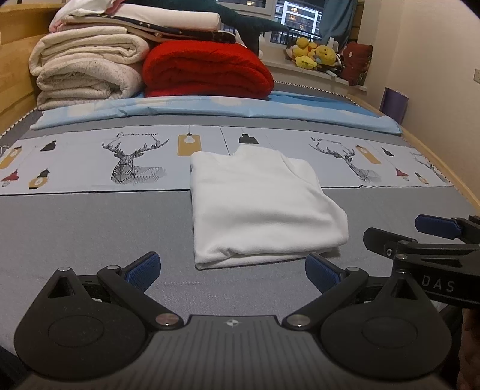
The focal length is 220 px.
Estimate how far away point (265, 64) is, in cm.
126.0
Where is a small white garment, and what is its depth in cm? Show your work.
Pixel: (260, 205)
Endpoints: (193, 209), (328, 197)
Span in the image = √((328 - 193)² + (209 - 197)²) = 136 px
Real span ≈ 22.3 cm
Distance from the camera = focal length · real span / span in the image = 220 · 22.3 / 136 = 36.1 cm
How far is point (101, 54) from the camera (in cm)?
67.2
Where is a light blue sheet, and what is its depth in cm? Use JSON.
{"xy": [222, 106], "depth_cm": 78.0}
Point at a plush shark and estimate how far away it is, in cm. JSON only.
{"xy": [249, 27], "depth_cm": 84.9}
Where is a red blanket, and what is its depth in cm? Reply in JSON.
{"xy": [177, 67], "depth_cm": 76.2}
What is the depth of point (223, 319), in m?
0.06
